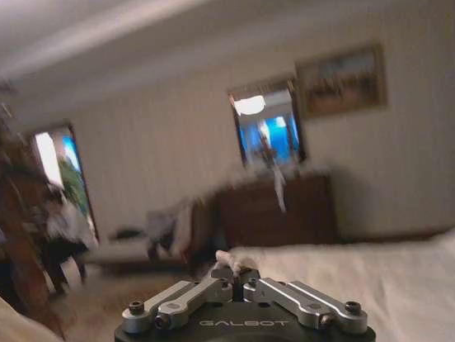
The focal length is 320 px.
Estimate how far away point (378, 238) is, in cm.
344.4
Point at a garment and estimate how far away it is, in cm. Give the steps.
Position in the image: (69, 225)
Opposite edges: (56, 215), (89, 248)
Size in the image = sqrt((89 - 56)**2 + (248 - 215)**2) = 47 px
Physical size ~ 55.7 cm
Depth = focal length * physical size / size in the image = 320 * 55.7 / 47 = 379.2 cm
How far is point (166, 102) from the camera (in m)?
4.030
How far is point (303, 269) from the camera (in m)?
1.504
